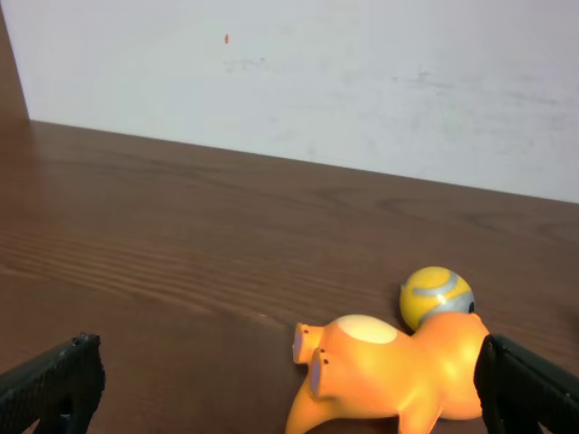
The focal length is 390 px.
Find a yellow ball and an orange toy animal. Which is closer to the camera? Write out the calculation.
Yellow ball: pixel (434, 289), depth ≈ 30.1 cm
Orange toy animal: pixel (384, 374), depth ≈ 22.0 cm
Compare the depths: 22.0 < 30.1
Answer: orange toy animal
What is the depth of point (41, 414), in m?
0.077
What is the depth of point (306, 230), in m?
0.452
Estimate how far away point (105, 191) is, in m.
0.487
